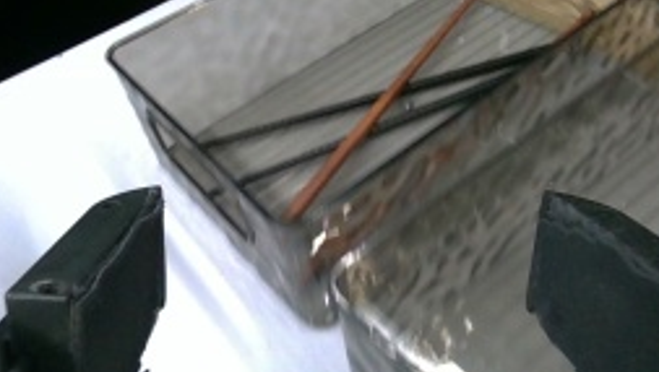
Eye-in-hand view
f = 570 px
Between the brown chopstick at (384, 105) and point (496, 97), the more distant from the lens is the brown chopstick at (384, 105).
Between point (418, 352) and point (217, 71), the more distant from the lens is point (217, 71).
A straight line from the brown chopstick at (384, 105) to point (217, 71) would be 9.7cm long.
